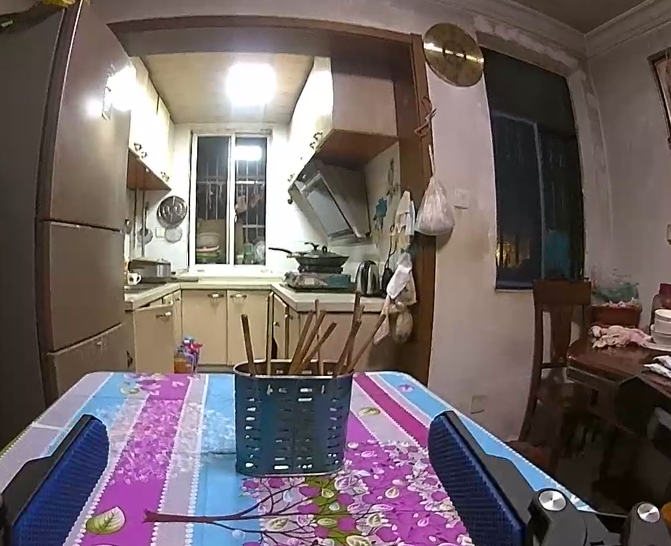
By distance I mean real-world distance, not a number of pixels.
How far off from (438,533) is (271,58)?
2.720 meters

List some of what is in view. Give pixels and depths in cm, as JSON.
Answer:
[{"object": "chair", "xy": [561, 338], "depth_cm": 193.6}, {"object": "blue perforated utensil holder", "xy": [292, 419], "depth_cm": 46.6}, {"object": "tall fridge", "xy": [53, 221], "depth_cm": 83.9}, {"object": "striped floral cloth", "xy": [203, 540], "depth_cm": 32.1}]

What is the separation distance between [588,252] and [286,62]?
7.597 feet

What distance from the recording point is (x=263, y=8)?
1575 millimetres

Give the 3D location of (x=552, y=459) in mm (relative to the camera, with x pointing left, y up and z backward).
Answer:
(-1081, -845, -1564)

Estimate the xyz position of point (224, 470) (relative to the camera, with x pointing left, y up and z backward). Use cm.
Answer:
(14.0, -26.0, -46.7)

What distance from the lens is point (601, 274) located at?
2.096 m

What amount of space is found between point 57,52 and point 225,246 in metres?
3.066

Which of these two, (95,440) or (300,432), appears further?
(300,432)

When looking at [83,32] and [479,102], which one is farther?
[479,102]

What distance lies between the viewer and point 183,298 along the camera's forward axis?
320.7 cm

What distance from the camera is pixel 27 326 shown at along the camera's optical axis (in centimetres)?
81.7

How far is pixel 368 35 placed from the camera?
1.689 metres

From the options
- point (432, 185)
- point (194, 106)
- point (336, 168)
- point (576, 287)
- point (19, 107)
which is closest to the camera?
point (19, 107)

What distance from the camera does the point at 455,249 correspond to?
5.946 feet

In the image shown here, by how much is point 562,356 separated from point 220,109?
326.0cm

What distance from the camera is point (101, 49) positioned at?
3.242 feet

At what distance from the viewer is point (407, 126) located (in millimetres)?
1911
